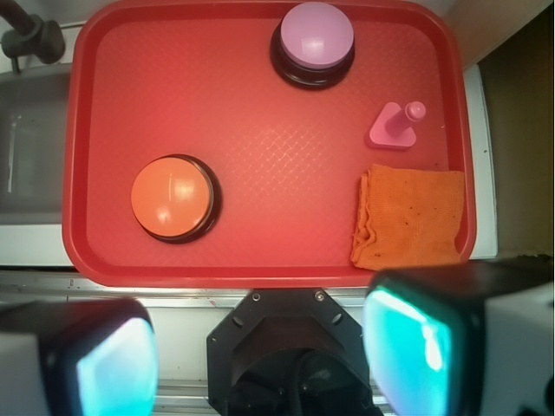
Estimate depth: pixel (91,50).
29 centimeters.

Give a pixel on a red plastic tray, and its distance along the optical axis in centimeters. (Use n/a if it's out of view.)
(252,259), 28 centimeters

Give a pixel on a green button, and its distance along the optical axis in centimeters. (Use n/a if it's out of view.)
n/a

what is distance of the round pale pink domed button to the camera
(Use n/a if it's out of view.)
26 centimeters.

